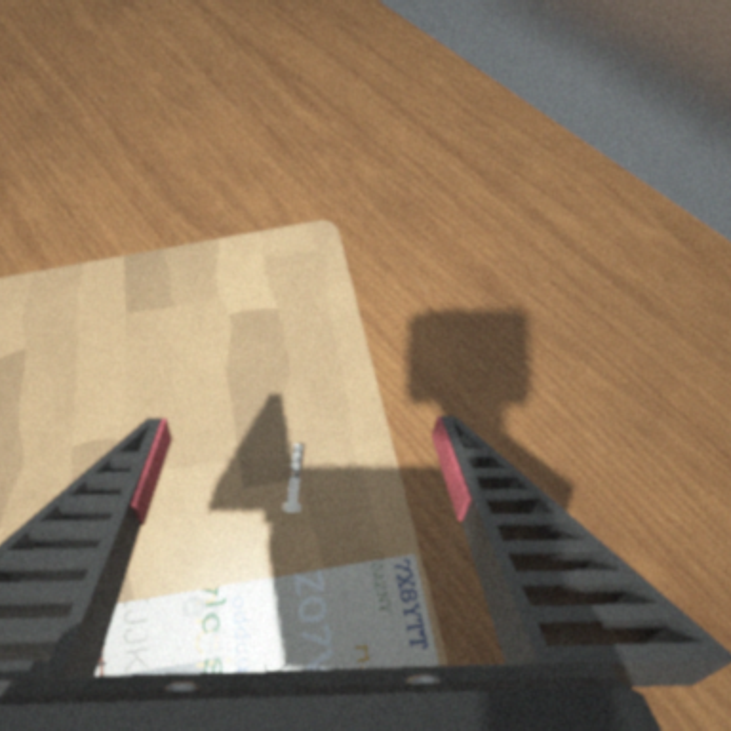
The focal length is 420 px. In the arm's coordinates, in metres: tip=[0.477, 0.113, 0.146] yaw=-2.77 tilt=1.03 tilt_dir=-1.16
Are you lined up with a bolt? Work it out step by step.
Bolt: pixel (294, 482)
Spot straight below the gripper: (317, 471)
Offset right in the picture ≈ -0.012 m
Offset up in the picture ≈ -0.006 m
Picture right, in the arm's axes = (cos(yaw), sin(yaw)) = (cos(-2.77), sin(-2.77)) = (-0.932, -0.363)
Picture up, in the arm's axes = (-sin(yaw), cos(yaw)) = (0.363, -0.932)
Move = offset right * picture right + offset up * picture up = -0.012 * (-0.932, -0.363) + (-0.006) * (0.363, -0.932) = (0.009, 0.010) m
Target = tip + move = (0.477, 0.113) + (0.009, 0.010) = (0.486, 0.123) m
Distance to move = sqrt(0.009^2 + 0.010^2) = 0.013 m
Lined up (within 0.02 m)? 0.013 < 0.02, so yes
